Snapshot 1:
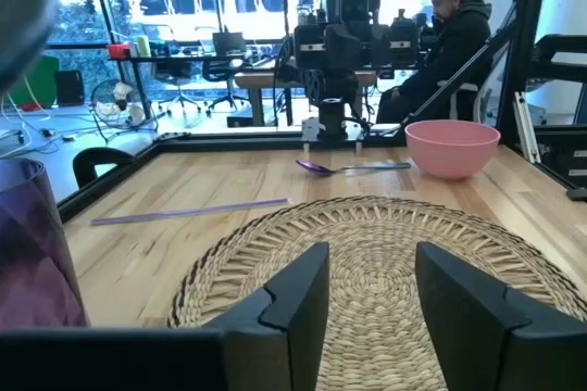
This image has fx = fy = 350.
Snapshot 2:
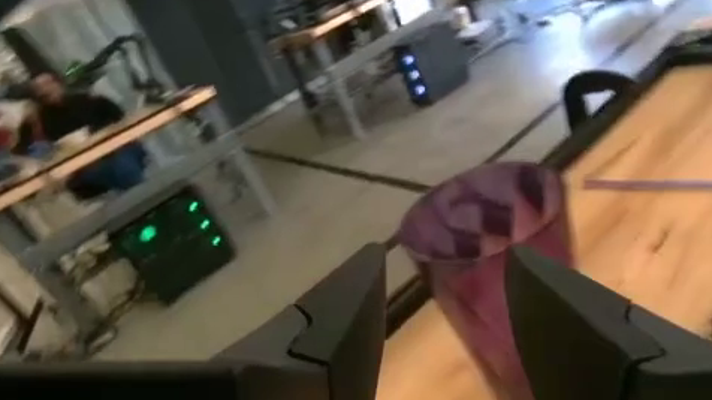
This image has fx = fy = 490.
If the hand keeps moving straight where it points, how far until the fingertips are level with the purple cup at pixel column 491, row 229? roughly 175 millimeters
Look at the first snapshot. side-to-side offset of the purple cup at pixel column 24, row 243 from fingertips left: 205 millimeters
